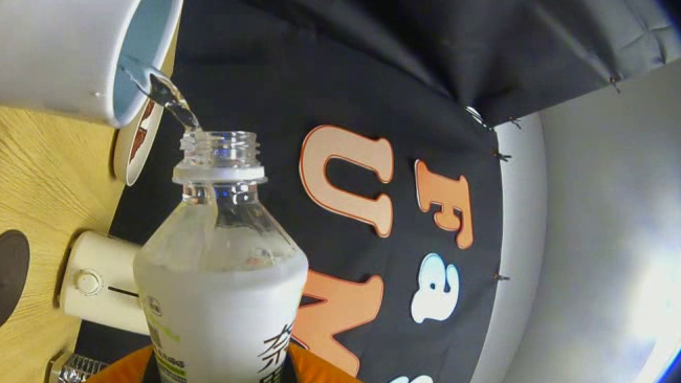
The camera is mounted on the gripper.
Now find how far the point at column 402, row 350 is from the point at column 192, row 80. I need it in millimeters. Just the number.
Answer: 953
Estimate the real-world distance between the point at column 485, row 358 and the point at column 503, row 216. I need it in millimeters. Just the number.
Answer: 676
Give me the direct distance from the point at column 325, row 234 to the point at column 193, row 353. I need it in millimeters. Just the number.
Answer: 682
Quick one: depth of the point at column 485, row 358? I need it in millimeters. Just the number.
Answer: 1174
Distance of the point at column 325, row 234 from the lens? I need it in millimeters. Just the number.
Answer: 764
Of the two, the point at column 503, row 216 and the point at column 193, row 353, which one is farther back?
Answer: point at column 503, row 216
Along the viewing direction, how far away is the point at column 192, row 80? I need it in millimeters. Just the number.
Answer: 699
